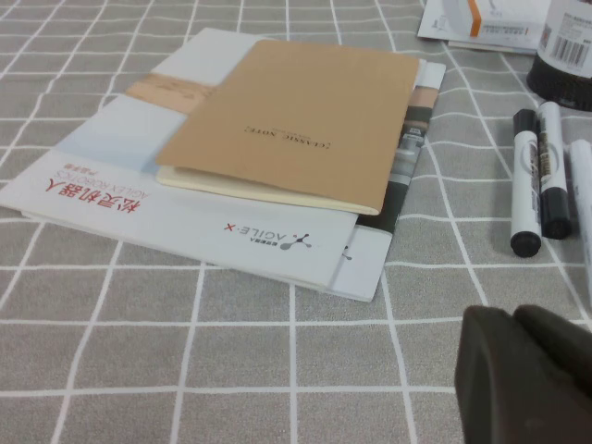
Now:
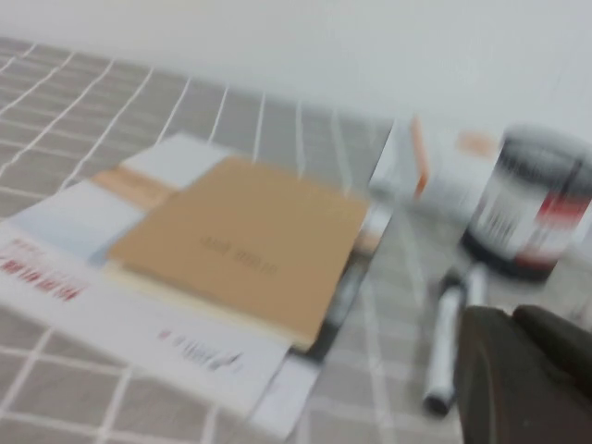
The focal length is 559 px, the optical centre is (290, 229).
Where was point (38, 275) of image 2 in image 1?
[97, 193]
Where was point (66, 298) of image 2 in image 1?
[128, 210]
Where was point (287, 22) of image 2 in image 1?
out of view
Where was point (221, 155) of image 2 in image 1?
[253, 41]
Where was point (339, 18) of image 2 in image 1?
out of view
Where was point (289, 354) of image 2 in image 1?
[359, 223]
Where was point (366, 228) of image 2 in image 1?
[421, 84]
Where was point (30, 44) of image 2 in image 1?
out of view
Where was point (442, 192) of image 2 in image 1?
[501, 25]
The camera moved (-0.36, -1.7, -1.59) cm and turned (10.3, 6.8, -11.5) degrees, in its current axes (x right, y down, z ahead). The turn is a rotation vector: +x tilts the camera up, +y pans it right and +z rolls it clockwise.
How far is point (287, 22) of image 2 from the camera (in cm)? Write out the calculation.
Same point in image 1: out of view, so can't triangulate
Depth by eye ≈ 72.6 cm
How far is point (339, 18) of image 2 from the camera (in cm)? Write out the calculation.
Same point in image 1: out of view, so can't triangulate
Depth by eye ≈ 72.1 cm
